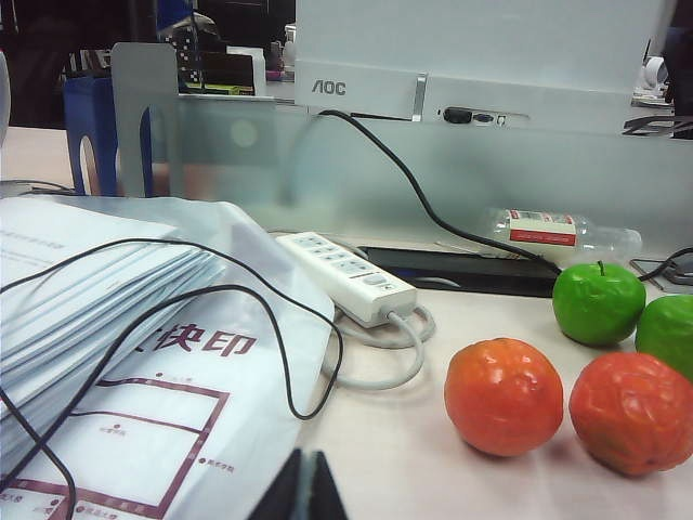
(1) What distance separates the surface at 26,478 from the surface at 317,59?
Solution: 0.737 metres
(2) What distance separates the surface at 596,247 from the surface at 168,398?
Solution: 0.552 metres
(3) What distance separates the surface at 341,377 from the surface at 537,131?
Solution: 0.429 metres
